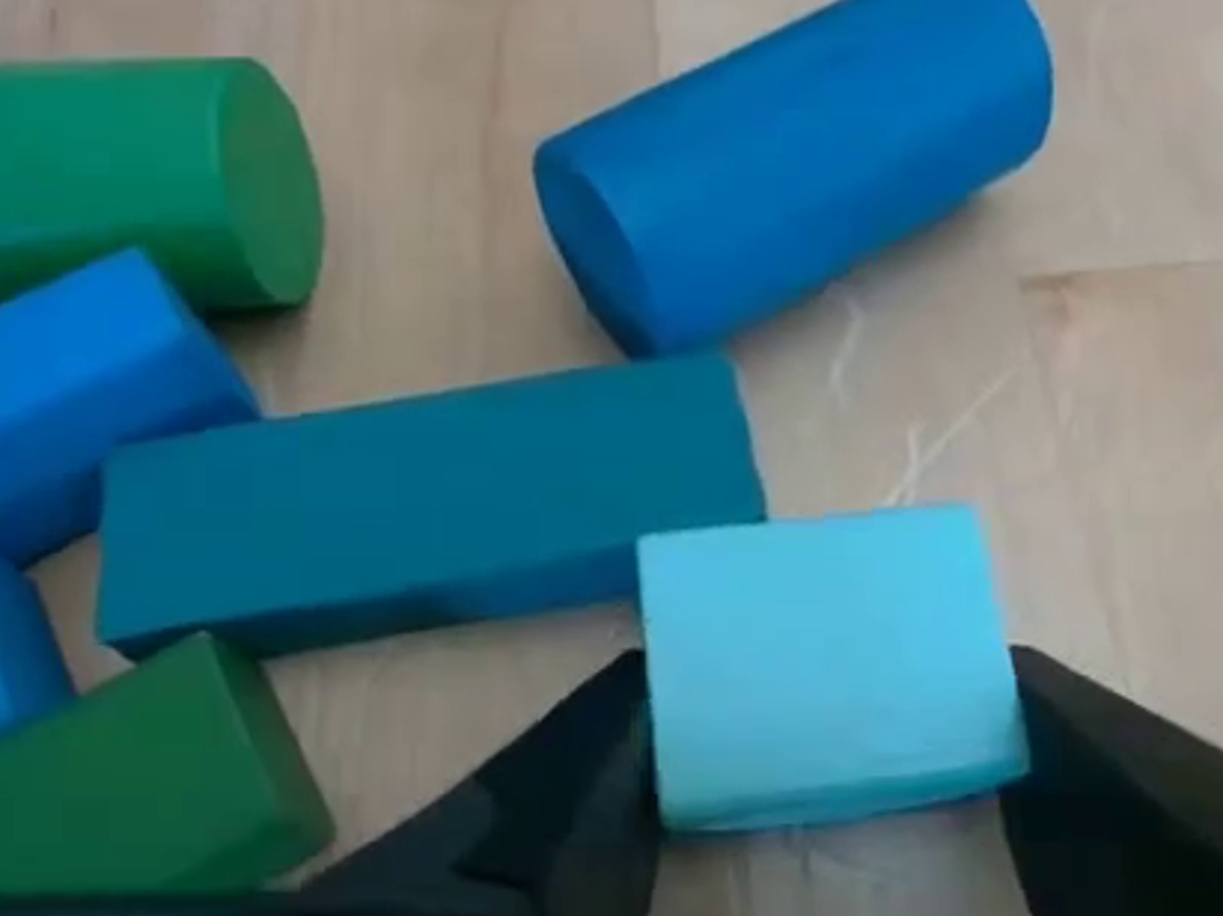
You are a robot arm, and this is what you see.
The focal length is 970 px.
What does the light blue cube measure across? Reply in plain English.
To fit around the light blue cube, the fingers should spread 3.4cm.
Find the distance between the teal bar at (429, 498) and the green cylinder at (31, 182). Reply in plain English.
The 3D distance between the teal bar and the green cylinder at (31, 182) comes to 5.8cm.
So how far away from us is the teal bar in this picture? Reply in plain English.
The camera is separated from the teal bar by 10.0cm.
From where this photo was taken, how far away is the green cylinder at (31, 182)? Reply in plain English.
The camera is separated from the green cylinder at (31, 182) by 10.5cm.
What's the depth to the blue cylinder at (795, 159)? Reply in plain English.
The camera sees the blue cylinder at (795, 159) at a depth of 10.8cm.
